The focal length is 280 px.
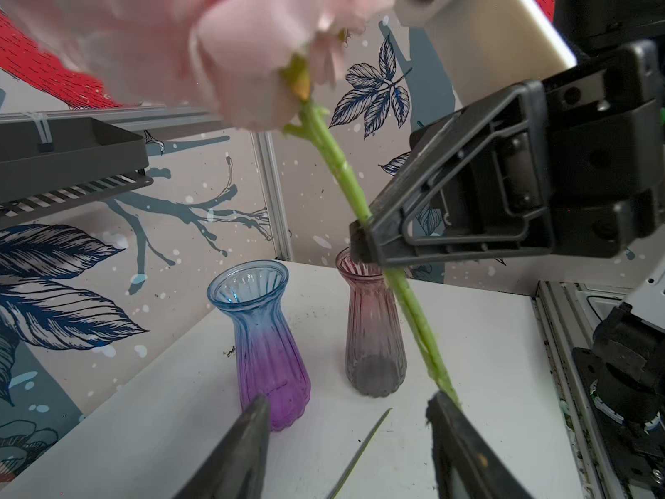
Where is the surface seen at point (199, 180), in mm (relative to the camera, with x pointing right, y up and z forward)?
(-307, 151, 668)

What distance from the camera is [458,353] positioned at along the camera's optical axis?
1.648ft

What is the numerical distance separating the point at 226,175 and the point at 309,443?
594 mm

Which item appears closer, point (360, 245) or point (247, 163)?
point (360, 245)

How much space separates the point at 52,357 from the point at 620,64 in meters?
0.690

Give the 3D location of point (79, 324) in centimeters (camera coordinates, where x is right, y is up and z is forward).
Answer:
(-42.0, -11.6, 49.7)

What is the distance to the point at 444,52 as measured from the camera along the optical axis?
0.131m

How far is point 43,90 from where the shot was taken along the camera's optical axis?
43.1 cm

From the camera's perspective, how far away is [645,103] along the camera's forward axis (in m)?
0.087

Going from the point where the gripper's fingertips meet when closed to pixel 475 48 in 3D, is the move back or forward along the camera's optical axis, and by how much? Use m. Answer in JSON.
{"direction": "forward", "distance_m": 0.025}

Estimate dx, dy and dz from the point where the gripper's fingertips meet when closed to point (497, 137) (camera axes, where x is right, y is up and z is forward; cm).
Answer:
(6.0, 9.0, 1.0)

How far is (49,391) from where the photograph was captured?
46.7 cm

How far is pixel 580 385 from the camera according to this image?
414 mm

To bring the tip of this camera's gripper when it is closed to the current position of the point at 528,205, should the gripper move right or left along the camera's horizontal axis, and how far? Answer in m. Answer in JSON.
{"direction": "right", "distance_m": 0.076}

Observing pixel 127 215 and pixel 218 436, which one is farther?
pixel 127 215

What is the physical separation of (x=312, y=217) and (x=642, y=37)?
2.483 feet

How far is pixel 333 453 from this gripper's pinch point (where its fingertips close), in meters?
0.362

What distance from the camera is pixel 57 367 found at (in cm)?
47.6

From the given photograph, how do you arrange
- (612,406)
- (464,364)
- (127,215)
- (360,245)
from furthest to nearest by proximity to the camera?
(127,215), (464,364), (612,406), (360,245)

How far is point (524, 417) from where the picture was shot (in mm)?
392

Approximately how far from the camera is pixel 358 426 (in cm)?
41.6

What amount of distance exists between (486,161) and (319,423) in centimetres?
42.8

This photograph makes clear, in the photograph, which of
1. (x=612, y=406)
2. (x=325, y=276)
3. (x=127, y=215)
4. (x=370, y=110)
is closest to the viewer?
(x=612, y=406)

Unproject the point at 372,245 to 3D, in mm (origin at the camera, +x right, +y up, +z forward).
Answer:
(14, 1, 100)

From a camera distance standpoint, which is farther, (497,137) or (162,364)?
(162,364)

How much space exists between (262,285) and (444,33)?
1.142ft

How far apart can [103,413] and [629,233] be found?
2.239ft
